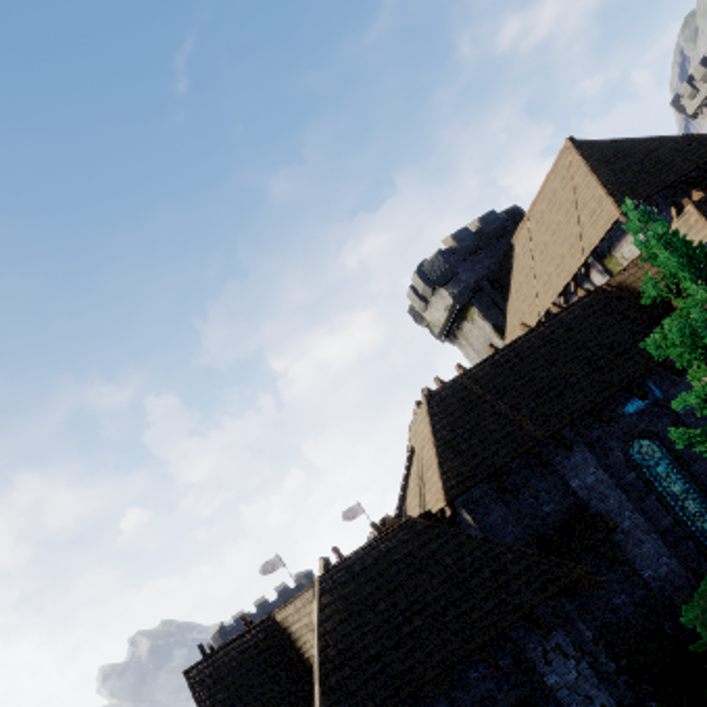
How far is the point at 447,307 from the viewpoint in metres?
47.1

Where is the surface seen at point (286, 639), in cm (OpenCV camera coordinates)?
(-189, 815, 1789)

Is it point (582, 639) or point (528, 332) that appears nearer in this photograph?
point (582, 639)

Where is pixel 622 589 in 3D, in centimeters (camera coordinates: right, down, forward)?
(720, 650, 1837)

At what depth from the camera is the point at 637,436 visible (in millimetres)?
20178

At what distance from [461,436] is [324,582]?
6346 mm

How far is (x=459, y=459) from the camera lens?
63.7 feet

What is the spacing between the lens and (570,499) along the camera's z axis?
19263 mm

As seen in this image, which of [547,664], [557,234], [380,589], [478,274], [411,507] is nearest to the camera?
[547,664]

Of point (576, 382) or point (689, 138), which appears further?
point (689, 138)

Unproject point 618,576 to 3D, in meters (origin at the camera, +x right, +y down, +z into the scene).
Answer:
(7.13, 6.20, 18.50)

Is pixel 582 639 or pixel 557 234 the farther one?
pixel 557 234

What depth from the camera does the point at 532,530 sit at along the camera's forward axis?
18.8 meters

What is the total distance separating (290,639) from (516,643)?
6406mm

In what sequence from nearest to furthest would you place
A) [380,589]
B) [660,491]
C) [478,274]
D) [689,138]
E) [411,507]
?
1. [380,589]
2. [660,491]
3. [411,507]
4. [689,138]
5. [478,274]

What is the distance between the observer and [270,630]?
18.2 metres

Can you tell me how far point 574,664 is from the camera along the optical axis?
14491 millimetres

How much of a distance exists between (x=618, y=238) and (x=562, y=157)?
6.95 metres

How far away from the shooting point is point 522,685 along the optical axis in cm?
1438

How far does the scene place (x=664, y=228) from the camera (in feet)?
46.2

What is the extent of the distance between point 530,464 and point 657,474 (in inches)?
140

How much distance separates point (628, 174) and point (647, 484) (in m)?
17.1

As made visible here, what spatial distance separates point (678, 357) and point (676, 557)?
7757 millimetres
